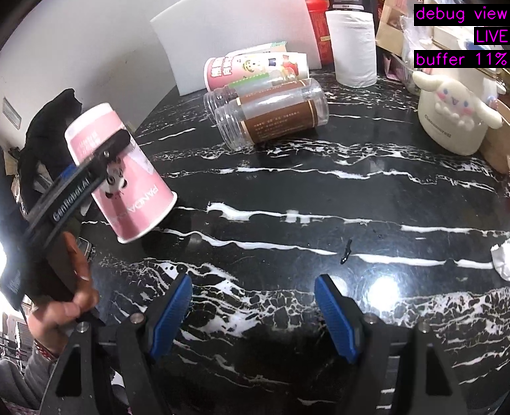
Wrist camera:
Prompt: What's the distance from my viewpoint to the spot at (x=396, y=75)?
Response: Around 0.250 m.

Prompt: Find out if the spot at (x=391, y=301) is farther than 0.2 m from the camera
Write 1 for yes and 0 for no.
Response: 0

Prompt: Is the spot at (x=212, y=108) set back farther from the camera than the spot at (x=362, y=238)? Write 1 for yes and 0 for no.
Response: 1

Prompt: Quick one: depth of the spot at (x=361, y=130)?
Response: Around 0.209 m.

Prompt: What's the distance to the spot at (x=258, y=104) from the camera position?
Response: Around 0.196 m.

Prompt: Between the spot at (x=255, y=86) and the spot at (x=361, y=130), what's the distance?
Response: Around 0.145 m.

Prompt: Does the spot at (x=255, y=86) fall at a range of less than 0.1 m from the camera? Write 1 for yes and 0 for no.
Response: 0

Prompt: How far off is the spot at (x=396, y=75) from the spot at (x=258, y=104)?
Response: Around 0.299 m.

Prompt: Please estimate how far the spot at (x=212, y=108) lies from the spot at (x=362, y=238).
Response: Around 0.240 m.

